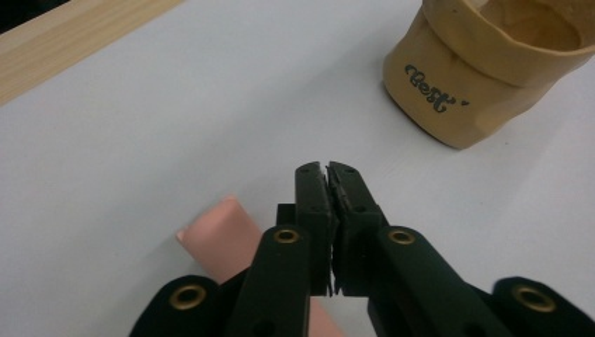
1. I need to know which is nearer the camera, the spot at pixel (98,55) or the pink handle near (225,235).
The pink handle near (225,235)
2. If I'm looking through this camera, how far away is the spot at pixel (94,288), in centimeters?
14.6 centimeters
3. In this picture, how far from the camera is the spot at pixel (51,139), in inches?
7.1 inches
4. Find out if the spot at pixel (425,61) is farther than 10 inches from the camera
No
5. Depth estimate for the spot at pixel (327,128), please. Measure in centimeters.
19.0 centimeters
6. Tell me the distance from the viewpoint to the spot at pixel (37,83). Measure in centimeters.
22.5 centimeters
